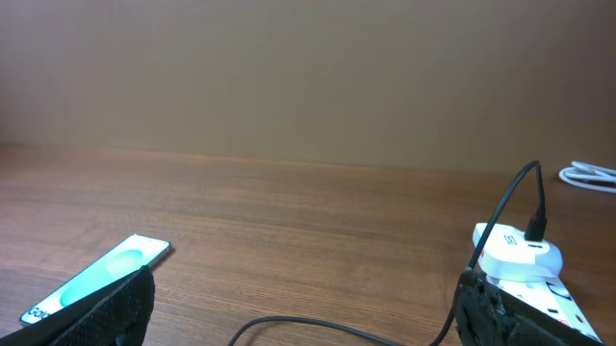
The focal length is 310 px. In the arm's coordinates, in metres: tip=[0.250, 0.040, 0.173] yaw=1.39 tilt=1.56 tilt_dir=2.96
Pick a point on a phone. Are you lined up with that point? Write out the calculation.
Phone: pixel (140, 251)
Going straight down, the gripper lands: below the picture
Error right in the picture ≈ -0.206 m
Error up in the picture ≈ 0.231 m
Picture right, in the arm's axes = (cos(yaw), sin(yaw)) = (cos(1.39), sin(1.39)) = (0.180, 0.984)
Picture up, in the arm's axes = (-sin(yaw), cos(yaw)) = (-0.984, 0.180)
Move = error right × picture right + error up × picture up = -0.206 × (0.180, 0.984) + 0.231 × (-0.984, 0.180) = (-0.264, -0.161) m
Goal = tip + move = (0.250, 0.040) + (-0.264, -0.161) = (-0.014, -0.121) m
Distance to move = √((-0.264)² + (-0.161)²) = 0.309 m
Lined up (within 0.02 m)? 0.309 ≥ 0.02, so no
